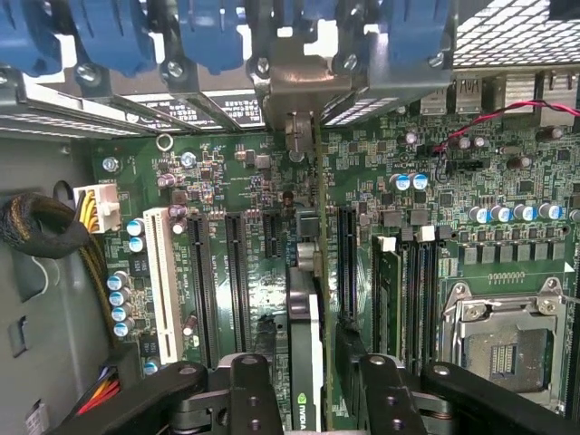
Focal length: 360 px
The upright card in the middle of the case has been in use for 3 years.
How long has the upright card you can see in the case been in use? It has been in use for 3 years.
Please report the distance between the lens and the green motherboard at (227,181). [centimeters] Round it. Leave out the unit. 19
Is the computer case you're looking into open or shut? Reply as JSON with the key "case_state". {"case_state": "open"}
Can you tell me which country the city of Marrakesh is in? Marrakesh is in Morocco.
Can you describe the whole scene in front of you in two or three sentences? I'm looking into an open computer case with a green circuit board covered in slots, capacitors and connectors. A card stands upright near the middle, a metal-framed processor socket is at the lower right, and a bundle of dark-sleeved cables runs along the left. My black gripper reaches in from the bottom edge.
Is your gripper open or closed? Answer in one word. Open
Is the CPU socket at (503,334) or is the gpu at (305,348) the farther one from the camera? CPU socket
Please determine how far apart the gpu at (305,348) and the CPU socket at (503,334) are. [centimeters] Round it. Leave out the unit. 14
